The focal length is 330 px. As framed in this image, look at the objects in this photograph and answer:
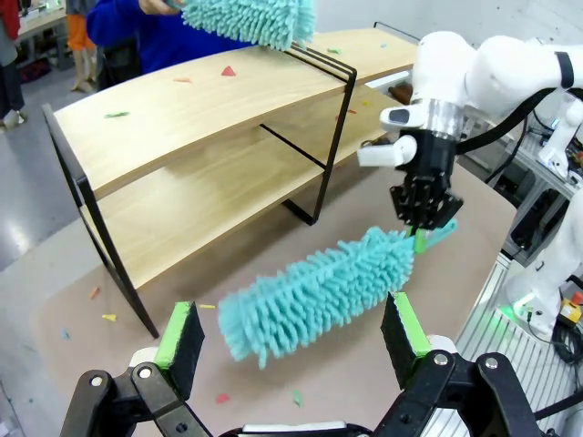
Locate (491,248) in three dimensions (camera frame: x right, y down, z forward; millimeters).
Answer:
(531, 66, 765)

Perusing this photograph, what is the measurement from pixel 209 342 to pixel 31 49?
4.191 m

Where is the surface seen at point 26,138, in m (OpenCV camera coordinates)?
(-2.228, -0.712, 2.077)

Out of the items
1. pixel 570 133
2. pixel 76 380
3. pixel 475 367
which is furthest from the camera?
pixel 570 133

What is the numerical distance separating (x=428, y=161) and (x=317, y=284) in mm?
233

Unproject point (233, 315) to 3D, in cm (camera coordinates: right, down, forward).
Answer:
(-6.6, 10.6, 36.5)

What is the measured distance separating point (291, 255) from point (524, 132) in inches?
61.17

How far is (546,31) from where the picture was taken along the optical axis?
76.96 inches

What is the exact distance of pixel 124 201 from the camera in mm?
497

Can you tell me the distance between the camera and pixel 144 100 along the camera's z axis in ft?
1.270

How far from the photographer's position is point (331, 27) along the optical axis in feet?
7.405

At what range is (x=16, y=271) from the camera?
134.8 centimetres

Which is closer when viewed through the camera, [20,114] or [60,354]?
[60,354]

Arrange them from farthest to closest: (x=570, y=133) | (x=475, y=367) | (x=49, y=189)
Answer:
(x=49, y=189)
(x=570, y=133)
(x=475, y=367)

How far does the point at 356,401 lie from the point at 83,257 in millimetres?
1559

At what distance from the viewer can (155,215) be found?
19.32 inches

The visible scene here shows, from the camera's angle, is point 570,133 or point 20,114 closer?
point 570,133

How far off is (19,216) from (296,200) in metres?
1.947

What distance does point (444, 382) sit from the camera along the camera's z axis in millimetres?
82

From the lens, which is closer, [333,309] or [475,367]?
[475,367]

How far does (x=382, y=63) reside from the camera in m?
0.571

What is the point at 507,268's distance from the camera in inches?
35.76

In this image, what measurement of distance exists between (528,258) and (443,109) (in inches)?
75.12
